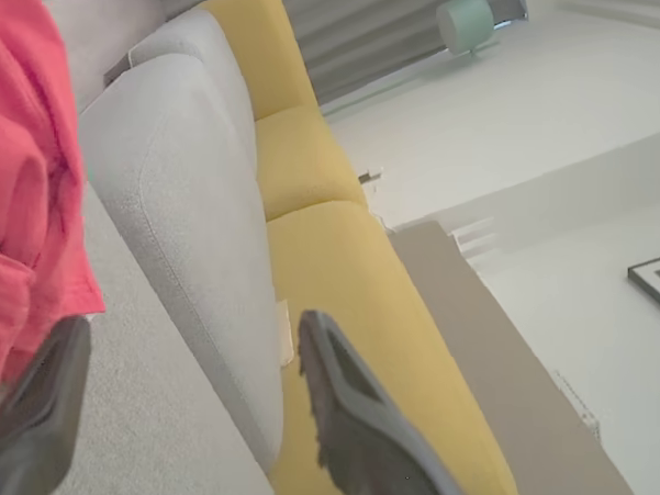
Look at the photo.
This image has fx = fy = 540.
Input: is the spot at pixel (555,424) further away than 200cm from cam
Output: nope
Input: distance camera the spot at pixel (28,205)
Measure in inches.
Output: about 5.9in
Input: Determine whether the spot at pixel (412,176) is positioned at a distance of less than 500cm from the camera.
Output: yep
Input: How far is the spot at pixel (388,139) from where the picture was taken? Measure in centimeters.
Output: about 290.5cm
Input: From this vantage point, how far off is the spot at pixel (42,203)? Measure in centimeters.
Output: about 15.6cm
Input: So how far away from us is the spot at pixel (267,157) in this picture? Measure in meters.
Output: about 2.249m
